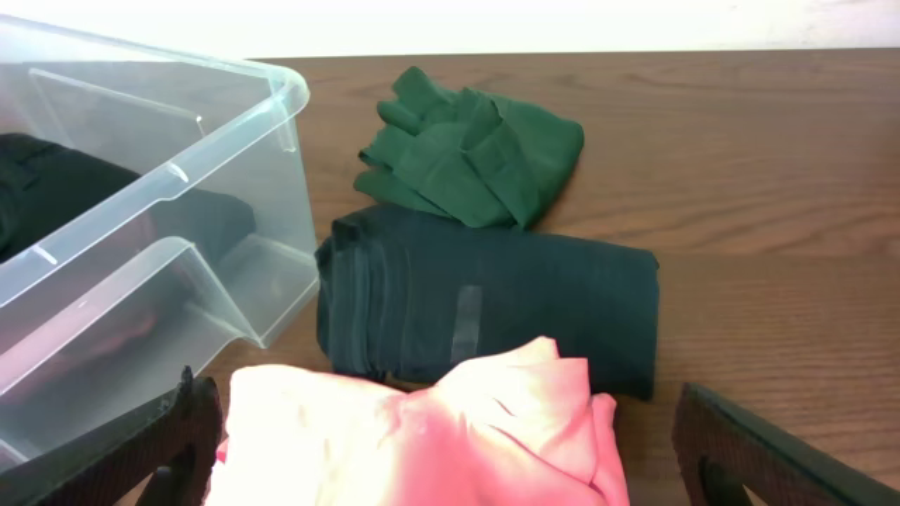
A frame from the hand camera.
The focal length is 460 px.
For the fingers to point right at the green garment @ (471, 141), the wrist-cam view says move up.
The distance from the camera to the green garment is 30.2 cm.
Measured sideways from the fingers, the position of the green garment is 1.5 cm to the right.
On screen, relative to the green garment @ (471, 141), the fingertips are lower.
